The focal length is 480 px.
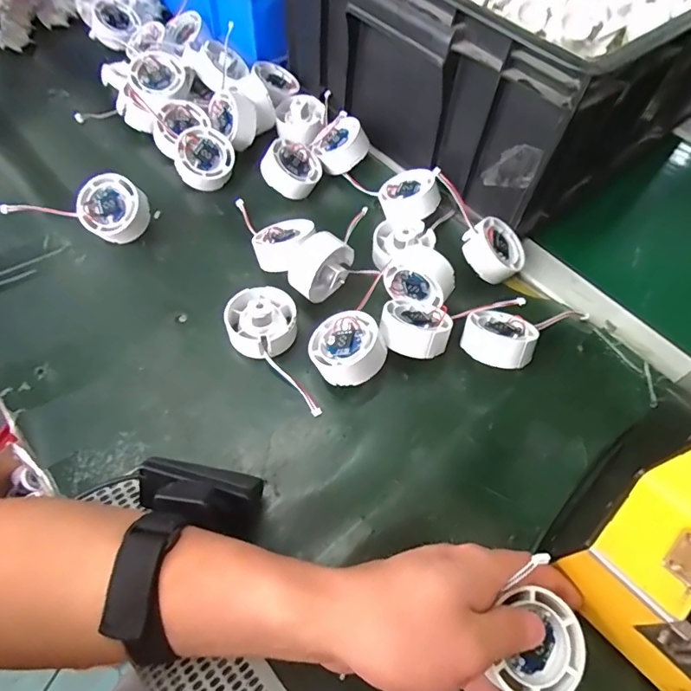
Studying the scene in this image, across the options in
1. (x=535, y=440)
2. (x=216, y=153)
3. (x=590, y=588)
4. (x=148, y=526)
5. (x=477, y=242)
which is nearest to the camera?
(x=148, y=526)

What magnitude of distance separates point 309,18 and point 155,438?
1.425ft

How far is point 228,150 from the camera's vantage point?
47.5 cm

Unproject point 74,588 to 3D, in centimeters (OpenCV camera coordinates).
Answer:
(-13.2, 11.8, 23.6)

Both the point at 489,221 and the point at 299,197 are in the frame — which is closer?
the point at 489,221

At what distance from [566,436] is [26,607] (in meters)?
0.344

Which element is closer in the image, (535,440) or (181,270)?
(535,440)

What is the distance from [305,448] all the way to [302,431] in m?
0.013

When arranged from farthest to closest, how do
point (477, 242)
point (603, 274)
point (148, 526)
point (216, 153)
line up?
point (603, 274) → point (216, 153) → point (477, 242) → point (148, 526)

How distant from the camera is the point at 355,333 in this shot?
0.362 m

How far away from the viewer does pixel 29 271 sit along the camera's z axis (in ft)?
1.373

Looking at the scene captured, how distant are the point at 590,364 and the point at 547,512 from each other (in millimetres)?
131

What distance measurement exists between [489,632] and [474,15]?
1.335 feet

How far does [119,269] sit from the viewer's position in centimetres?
42.8

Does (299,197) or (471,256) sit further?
(299,197)

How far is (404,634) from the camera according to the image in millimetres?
211

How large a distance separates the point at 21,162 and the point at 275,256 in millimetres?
320

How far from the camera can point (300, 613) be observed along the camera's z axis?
0.217m

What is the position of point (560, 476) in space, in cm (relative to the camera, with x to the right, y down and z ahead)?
(15.4, 9.4, 34.6)

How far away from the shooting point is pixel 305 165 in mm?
474

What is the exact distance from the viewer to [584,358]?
39.6cm

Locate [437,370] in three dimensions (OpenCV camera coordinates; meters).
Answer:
(0.074, 0.020, 0.389)

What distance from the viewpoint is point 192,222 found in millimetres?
459
